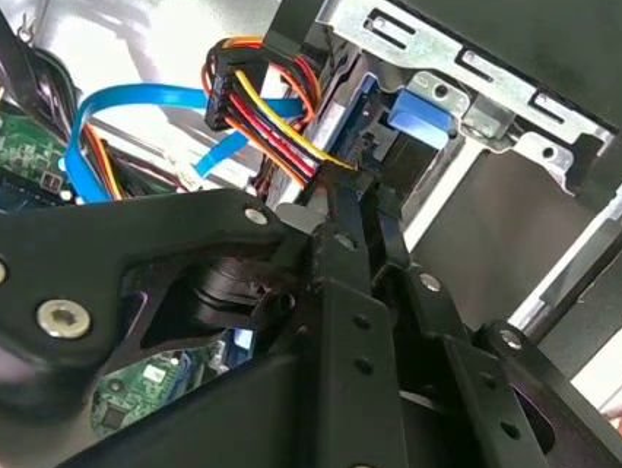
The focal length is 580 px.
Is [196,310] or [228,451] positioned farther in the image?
[196,310]

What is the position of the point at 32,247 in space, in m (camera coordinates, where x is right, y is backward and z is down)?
(-0.039, -0.080, 0.002)

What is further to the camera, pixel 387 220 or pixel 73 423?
pixel 387 220

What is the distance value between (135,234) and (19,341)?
29 millimetres

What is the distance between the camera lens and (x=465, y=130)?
0.531 ft

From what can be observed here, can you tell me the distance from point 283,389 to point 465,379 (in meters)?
0.031

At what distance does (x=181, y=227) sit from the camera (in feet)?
0.329

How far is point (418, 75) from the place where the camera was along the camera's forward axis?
0.500 feet

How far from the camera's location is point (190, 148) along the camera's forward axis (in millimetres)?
333

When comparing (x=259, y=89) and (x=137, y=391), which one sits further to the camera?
(x=137, y=391)

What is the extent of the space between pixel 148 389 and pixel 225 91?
291 mm

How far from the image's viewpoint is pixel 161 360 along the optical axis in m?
0.387

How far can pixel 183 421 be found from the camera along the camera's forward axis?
0.072 metres

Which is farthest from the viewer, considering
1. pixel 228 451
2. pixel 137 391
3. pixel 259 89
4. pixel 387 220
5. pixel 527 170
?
pixel 137 391

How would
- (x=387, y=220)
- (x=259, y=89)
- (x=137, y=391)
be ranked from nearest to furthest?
(x=387, y=220), (x=259, y=89), (x=137, y=391)

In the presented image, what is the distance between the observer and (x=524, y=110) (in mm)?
148

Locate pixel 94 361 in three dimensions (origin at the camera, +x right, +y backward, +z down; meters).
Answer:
(-0.026, -0.070, 0.016)

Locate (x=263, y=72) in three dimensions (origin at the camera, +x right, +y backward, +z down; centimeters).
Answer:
(-1.4, -16.9, -4.7)

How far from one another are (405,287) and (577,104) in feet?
0.210

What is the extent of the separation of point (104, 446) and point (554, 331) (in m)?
0.144

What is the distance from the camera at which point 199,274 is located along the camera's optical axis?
0.365ft

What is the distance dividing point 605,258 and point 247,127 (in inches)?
4.30

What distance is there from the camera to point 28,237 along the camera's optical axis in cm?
8.1
